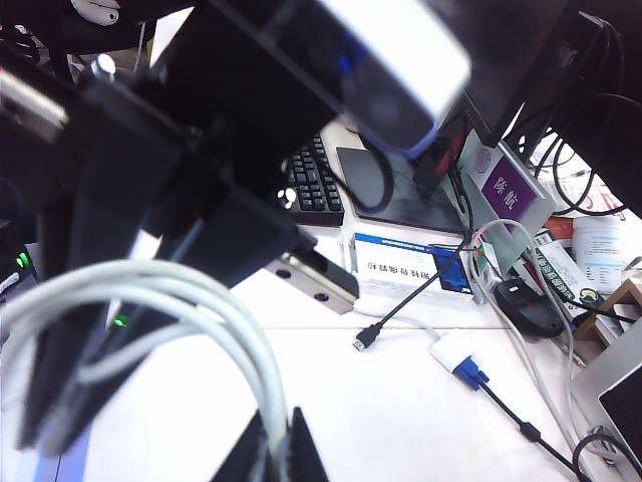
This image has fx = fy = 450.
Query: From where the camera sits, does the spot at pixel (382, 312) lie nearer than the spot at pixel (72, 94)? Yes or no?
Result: No
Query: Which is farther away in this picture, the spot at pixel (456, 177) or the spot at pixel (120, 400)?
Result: The spot at pixel (456, 177)
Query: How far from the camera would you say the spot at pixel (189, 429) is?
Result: 462 millimetres
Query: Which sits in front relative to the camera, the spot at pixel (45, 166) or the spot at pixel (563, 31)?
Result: The spot at pixel (45, 166)
